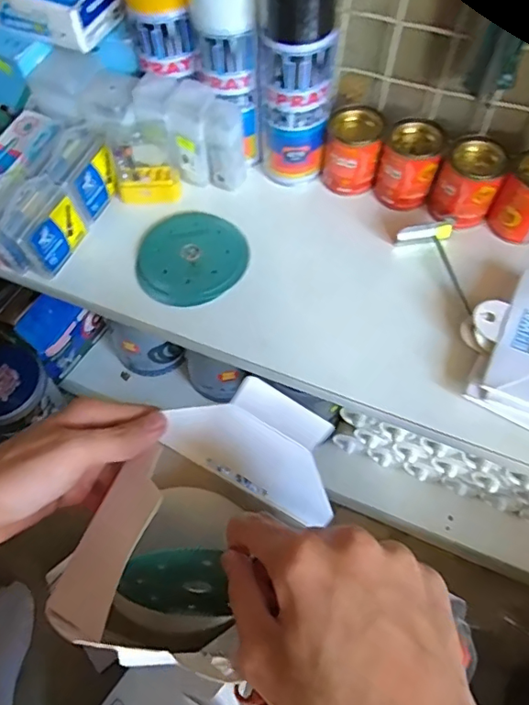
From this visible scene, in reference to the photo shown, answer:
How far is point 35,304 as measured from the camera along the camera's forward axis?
692mm

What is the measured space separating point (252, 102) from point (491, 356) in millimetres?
326

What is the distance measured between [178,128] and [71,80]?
119mm

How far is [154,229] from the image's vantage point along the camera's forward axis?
0.544m

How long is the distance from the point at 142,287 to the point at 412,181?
282 mm

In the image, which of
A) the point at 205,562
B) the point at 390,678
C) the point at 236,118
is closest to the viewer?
the point at 390,678

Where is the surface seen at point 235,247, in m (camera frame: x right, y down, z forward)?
(-0.029, -0.103, 0.525)

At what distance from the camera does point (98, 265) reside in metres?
0.529

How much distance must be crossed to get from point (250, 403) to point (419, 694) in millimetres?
169

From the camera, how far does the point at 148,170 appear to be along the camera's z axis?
0.554 m

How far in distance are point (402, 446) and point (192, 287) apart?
0.339 metres

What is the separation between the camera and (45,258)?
49.9 centimetres

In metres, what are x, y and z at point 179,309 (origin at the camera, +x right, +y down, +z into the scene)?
(-0.082, -0.041, 0.508)

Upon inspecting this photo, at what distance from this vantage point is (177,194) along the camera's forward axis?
563 millimetres

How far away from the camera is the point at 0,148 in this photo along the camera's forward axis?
529mm

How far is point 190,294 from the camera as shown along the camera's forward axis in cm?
51.2

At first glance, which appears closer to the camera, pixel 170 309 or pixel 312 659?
pixel 312 659

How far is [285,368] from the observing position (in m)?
0.488

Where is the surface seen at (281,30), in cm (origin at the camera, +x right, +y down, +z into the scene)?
(1.4, -26.1, 43.8)

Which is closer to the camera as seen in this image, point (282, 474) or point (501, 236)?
point (282, 474)

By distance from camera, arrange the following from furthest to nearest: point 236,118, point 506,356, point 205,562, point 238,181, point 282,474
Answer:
point 238,181 > point 236,118 > point 506,356 > point 282,474 > point 205,562

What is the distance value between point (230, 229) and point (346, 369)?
0.596 ft

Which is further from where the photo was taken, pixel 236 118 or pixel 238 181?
pixel 238 181
